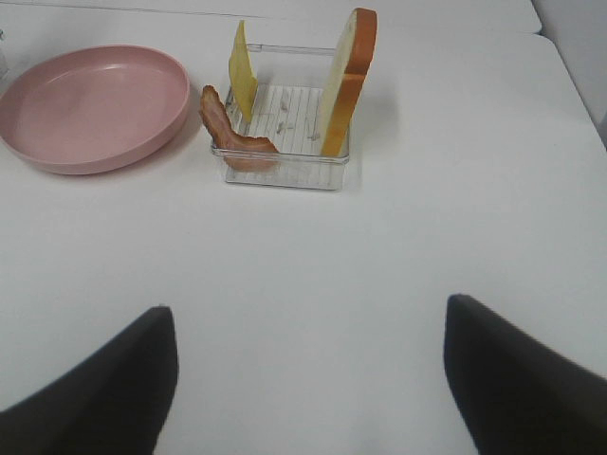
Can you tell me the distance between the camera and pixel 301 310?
1.278ft

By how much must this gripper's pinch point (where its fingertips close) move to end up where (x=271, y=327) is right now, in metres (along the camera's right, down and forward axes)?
(-0.026, 0.063, 0.259)

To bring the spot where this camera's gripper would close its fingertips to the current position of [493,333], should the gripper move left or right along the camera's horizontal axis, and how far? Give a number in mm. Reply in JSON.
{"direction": "right", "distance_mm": 38}

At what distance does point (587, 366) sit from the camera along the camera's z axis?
363 millimetres

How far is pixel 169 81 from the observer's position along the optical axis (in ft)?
1.877

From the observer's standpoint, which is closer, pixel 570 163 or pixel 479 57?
pixel 570 163

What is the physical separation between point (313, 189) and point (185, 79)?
8.15 inches

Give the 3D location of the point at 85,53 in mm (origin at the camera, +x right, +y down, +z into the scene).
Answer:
(-264, -190, 581)

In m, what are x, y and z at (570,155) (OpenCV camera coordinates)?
(0.287, -0.058, 0.515)

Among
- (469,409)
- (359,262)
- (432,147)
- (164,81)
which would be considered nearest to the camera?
(469,409)

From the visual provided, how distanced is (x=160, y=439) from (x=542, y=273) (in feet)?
1.097

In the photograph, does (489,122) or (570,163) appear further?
(489,122)

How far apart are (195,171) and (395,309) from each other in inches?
9.70

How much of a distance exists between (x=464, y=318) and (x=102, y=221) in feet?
1.343

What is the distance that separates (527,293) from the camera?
40.3cm

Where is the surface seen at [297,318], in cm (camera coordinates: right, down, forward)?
(-0.5, 8.8, 38.4)

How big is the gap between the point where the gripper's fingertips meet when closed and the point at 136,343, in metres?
0.042

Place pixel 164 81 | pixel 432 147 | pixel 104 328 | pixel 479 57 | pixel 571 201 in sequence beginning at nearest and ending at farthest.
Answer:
pixel 104 328 < pixel 571 201 < pixel 432 147 < pixel 164 81 < pixel 479 57

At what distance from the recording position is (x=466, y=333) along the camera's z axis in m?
0.106

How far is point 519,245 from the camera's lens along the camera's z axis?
435 millimetres

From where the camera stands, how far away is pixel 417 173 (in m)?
0.494

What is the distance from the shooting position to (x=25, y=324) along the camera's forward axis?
1.244ft

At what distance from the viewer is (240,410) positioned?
0.338 m

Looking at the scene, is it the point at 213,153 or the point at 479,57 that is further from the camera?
the point at 479,57

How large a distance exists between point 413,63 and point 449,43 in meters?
0.076

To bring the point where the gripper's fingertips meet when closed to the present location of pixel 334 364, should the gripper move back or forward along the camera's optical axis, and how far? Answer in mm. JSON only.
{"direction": "forward", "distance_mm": 240}

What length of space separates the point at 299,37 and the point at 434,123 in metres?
0.238
